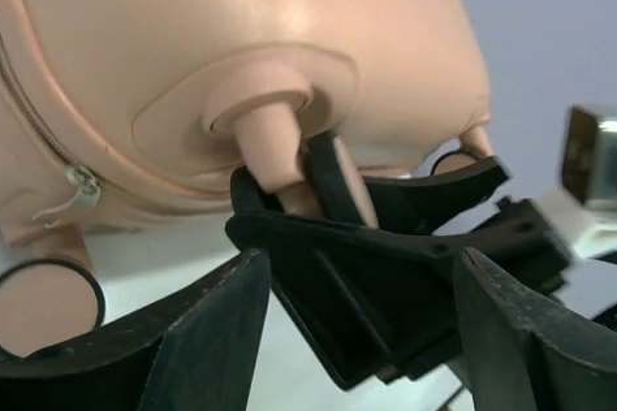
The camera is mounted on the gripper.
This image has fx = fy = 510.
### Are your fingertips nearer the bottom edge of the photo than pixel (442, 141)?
yes

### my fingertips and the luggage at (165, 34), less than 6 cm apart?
no

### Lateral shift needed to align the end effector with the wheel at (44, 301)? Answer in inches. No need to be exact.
left by 7 in

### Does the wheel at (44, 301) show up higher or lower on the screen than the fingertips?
lower

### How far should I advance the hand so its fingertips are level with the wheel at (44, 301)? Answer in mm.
about 53 mm

